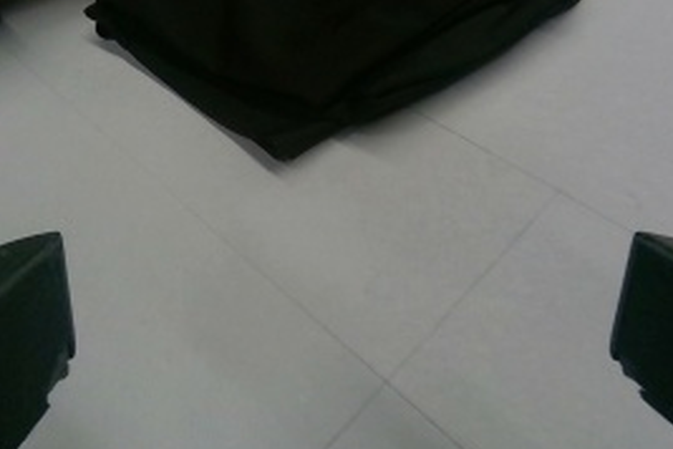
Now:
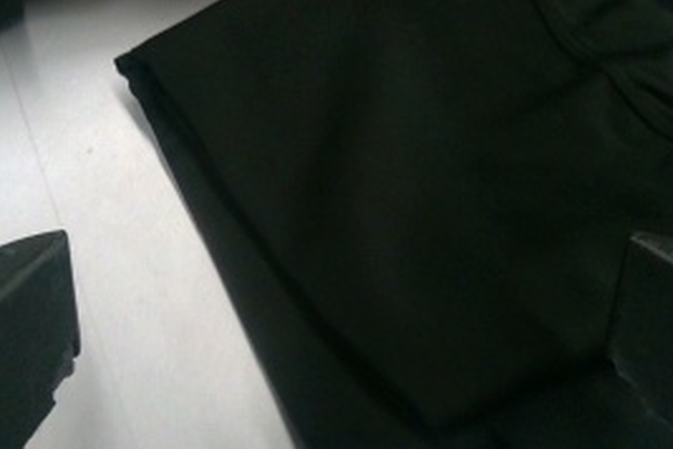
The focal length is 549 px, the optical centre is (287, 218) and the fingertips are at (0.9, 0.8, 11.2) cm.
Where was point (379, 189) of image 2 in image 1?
[261, 25]
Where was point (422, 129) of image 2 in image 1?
out of view
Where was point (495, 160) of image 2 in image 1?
out of view
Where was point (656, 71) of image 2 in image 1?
out of view
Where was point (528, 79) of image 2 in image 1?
out of view
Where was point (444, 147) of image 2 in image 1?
[291, 0]
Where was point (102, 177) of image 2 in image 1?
[95, 81]
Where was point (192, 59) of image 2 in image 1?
out of view
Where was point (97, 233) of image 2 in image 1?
[102, 106]
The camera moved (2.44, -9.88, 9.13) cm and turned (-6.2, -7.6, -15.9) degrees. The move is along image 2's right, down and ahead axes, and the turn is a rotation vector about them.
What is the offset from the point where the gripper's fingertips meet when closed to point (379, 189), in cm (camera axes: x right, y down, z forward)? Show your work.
In image 1: (261, 25)
Lens distortion: small
With the camera's turn undone = (261, 25) rotated by (6.2, 7.6, 15.9) degrees = (399, -36)
Shift in y = -36 − 189 = -225 px
Pixels from centre = -36 − 218 = -254 px
Depth = (focal length × move down − pixels from centre × move ahead) / shift = (549 × (-9.88) − (-254) × 9.13) / (-225) = (-5424.12 − (-2319.02)) / (-225) = -3105.1 / (-225) = 13.8 cm
Right of the camera = (x − centre x) × depth / focal length = (379 − 287) × 13.8 / 549 = 2.3 cm
Down from the camera = (y − centre y) × depth / focal length = (189 − 218) × 13.8 / 549 = -0.7 cm
Offset = (right, down, depth) − fingertips = (2.3, -0.7, 13.8) − (0.9, 0.8, 11.2) = (1.4, -1.5, 2.6) cm
Would closing now pinch that exact spot? no
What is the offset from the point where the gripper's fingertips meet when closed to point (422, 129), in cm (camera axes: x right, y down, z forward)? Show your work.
In image 1: out of view, so can't triangulate
Depth ≈ 14.4 cm
Right of the camera = (x − centre x) × depth / focal length = (422 − 287) × 14.4 / 549 = 3.5 cm
Down from the camera = (y − centre y) × depth / focal length = (129 − 218) × 14.4 / 549 = -2.3 cm
Offset = (right, down, depth) − fingertips = (3.5, -2.3, 14.4) − (0.9, 0.8, 11.2) = (2.6, -3.1, 3.2) cm
Would closing now pinch that exact spot? no
